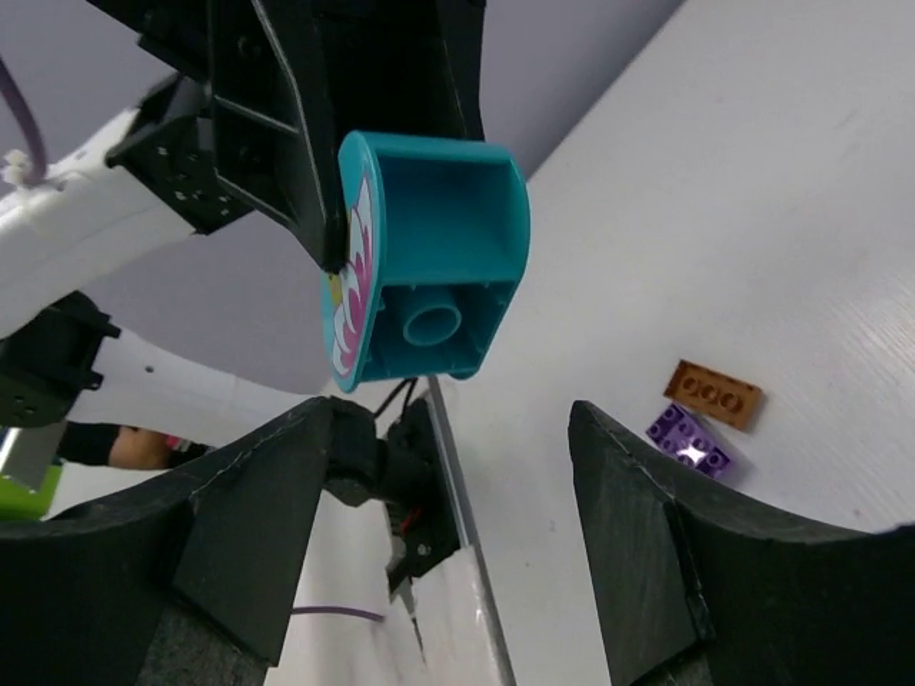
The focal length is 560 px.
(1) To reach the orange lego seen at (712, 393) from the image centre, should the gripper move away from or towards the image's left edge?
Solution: Away from
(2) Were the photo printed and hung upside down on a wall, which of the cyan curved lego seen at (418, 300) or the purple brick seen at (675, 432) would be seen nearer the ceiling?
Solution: The purple brick
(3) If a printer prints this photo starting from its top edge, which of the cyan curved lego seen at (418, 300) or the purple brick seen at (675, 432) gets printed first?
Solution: The cyan curved lego
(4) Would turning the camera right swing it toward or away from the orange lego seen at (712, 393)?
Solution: Toward
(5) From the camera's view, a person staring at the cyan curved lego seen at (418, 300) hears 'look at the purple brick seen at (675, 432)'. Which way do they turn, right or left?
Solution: Right
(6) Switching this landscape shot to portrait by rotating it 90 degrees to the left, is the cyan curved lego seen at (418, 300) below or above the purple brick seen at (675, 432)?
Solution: Below
